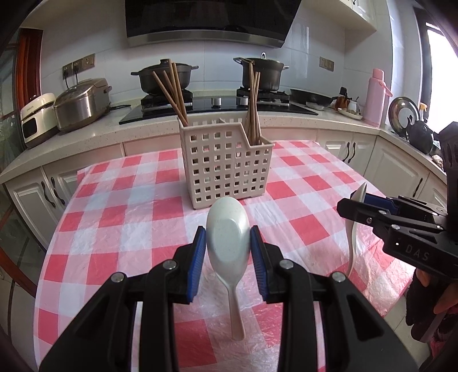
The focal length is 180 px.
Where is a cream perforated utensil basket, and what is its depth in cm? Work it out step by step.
Position in the image: (226, 169)
Opposite edges: (184, 167), (271, 158)
Size in pixels = √((271 - 184)² + (167 - 158)²) = 87 px
Physical size ≈ 14.4 cm
Distance = focal length × physical size / size in pixels = 180 × 14.4 / 87 = 29.8 cm
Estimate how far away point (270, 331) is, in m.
0.144
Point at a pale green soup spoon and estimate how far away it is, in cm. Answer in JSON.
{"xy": [227, 232], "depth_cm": 11.3}
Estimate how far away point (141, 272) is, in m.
0.199
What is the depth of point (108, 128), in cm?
45.2
